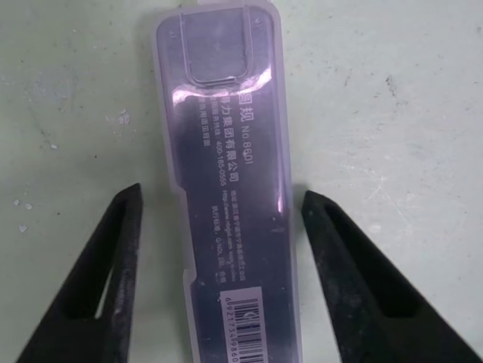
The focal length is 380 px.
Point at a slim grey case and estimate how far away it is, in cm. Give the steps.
Location: (226, 237)
Endpoints: (186, 209), (291, 201)
Size in the image = √((291 - 186)² + (209 - 201)²) = 105 px
True size ≈ 3.2 cm
Depth = focal length · true size / size in the image = 380 · 3.2 / 105 = 11.6 cm
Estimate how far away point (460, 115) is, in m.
0.122
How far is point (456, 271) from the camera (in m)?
0.133
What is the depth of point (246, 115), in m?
0.109
